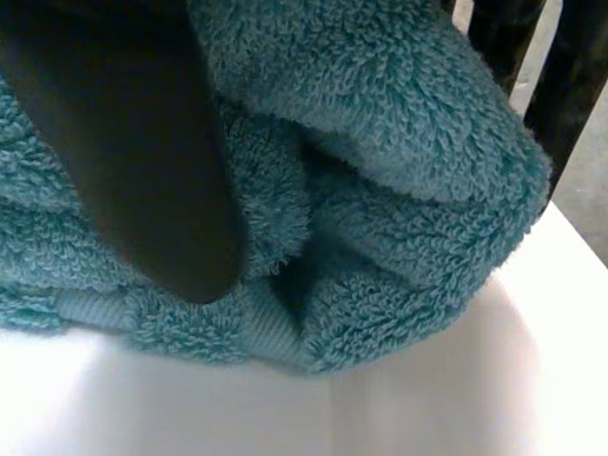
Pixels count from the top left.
(1) How far is the spot at pixel [601, 292] from me, looking through this camera? Report lengths in millimetres.
Solution: Close to 208 millimeters.
(2) How far is the spot at pixel [488, 318] from me, looking through this camera? Report lengths in millimetres.
Solution: Close to 168 millimeters.
(3) How far is the spot at pixel [520, 449] from me, looking through this camera? Report lengths in millimetres.
Solution: Close to 122 millimeters.
(4) How far is the spot at pixel [478, 379] from me, looking through this camera? Report lengths in millimetres.
Solution: Close to 140 millimeters.
(5) How far is the spot at pixel [391, 380] from me, looking through this camera? Report lengths in millimetres.
Solution: Close to 130 millimeters.
